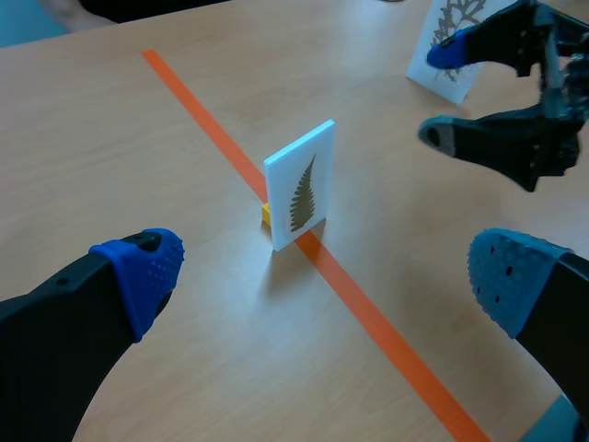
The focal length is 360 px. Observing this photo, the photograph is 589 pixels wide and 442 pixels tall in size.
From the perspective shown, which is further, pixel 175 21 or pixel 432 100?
pixel 175 21

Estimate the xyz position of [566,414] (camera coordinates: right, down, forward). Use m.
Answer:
(0.195, 0.135, 0.259)

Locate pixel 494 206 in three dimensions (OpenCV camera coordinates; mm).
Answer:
(208, -23, 379)

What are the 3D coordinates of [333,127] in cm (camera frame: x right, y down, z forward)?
(2.8, -7.8, 27.9)

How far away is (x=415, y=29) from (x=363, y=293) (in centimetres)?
52.2

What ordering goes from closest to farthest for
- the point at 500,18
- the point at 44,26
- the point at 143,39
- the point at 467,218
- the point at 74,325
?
1. the point at 74,325
2. the point at 500,18
3. the point at 467,218
4. the point at 143,39
5. the point at 44,26

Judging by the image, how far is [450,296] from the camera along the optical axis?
1.021 ft

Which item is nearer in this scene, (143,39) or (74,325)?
(74,325)

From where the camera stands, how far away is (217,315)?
11.29 inches

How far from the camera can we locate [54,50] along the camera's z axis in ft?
1.624

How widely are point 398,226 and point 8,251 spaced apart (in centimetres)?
34.9

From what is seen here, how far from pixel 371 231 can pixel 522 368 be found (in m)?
0.164

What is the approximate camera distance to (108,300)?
82mm

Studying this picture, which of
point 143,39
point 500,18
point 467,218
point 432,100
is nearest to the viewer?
point 500,18

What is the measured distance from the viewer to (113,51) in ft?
1.657

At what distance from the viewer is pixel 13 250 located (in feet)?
1.012

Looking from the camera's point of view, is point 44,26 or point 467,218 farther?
point 44,26

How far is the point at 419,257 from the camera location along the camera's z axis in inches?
13.13

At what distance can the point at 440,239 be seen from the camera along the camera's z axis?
34.7 cm

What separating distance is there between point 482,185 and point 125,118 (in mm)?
414

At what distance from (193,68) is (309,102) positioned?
6.72 inches

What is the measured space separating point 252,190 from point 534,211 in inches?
11.68

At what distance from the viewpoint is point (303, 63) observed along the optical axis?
0.520m
